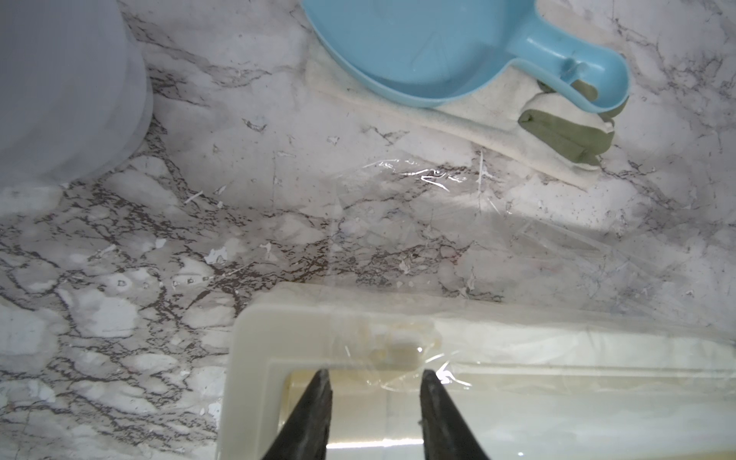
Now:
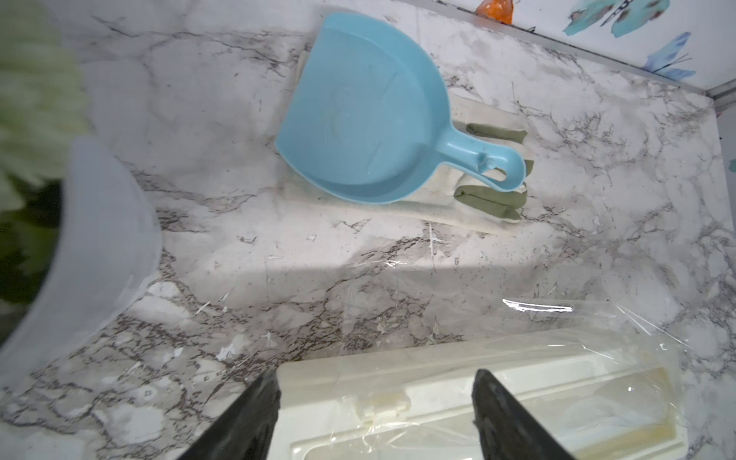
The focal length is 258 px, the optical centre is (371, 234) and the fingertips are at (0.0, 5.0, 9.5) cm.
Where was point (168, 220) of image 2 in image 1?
[163, 82]
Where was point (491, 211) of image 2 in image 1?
[563, 150]
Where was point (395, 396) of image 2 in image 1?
[420, 328]
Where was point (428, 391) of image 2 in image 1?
[466, 336]
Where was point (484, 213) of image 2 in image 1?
[553, 151]
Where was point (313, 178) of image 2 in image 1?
[345, 58]
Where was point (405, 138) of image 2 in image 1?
[467, 32]
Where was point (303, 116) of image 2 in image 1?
out of view
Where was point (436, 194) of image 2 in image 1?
[496, 115]
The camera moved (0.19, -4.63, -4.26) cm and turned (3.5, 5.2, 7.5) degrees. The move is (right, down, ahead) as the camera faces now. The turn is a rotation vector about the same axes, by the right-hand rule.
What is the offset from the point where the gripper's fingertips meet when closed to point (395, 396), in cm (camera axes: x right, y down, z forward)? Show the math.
Match in image 1: (420, 328)
Lens distortion: small, but non-square pixels can throw off triangulation
Depth by eye ≈ 15.2 cm
Right of the camera ≈ 1.4 cm
Down from the camera ≈ 8.9 cm
Offset = (right, down, depth) - fingertips = (1.4, 8.9, 15.2) - (0.0, 5.0, 9.5) = (1.4, 3.9, 5.7) cm
Between the fingers? no
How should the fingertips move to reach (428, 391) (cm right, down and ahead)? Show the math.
Match in image 1: (466, 336)
Lens distortion: small, but non-square pixels can throw off triangulation
Depth by eye ≈ 15.9 cm
Right of the camera ≈ 3.5 cm
Down from the camera ≈ 9.1 cm
Offset = (right, down, depth) - fingertips = (3.5, 9.1, 15.9) - (0.0, 5.0, 9.5) = (3.5, 4.1, 6.4) cm
Between the fingers? no
